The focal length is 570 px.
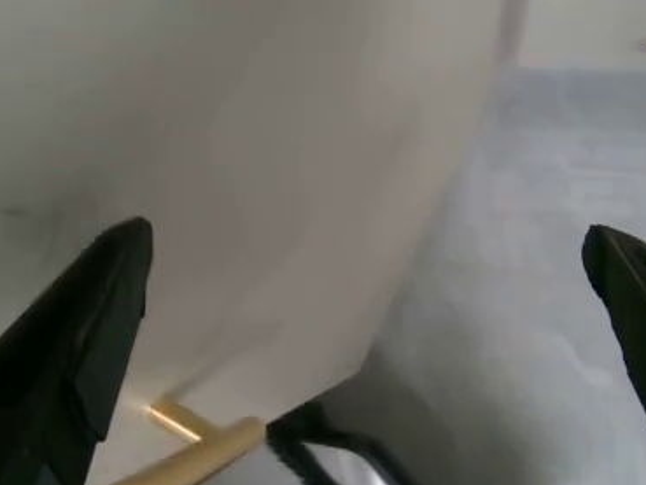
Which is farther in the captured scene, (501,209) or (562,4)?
(501,209)

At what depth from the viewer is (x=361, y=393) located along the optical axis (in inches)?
29.04

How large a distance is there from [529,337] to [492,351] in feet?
0.156

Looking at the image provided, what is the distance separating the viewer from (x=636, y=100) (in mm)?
700

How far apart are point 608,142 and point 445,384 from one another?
362 millimetres

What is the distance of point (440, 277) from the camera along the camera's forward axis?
28.89 inches

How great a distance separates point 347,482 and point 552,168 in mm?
461

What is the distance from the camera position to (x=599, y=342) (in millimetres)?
675

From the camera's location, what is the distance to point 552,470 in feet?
2.193

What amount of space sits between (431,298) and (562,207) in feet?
0.651

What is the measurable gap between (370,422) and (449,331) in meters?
0.155

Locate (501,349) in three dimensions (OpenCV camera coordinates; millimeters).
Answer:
(221, 132, 701)

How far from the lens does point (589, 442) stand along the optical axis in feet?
2.169

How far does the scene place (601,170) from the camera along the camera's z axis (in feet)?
2.300

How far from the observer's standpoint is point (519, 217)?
2.363ft

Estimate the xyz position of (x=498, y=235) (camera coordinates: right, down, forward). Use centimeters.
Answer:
(22.3, -0.9, 72.3)

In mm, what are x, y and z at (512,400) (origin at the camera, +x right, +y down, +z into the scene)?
(231, 192, 689)

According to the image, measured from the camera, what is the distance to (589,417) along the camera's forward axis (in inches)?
26.18

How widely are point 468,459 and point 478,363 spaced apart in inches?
4.67
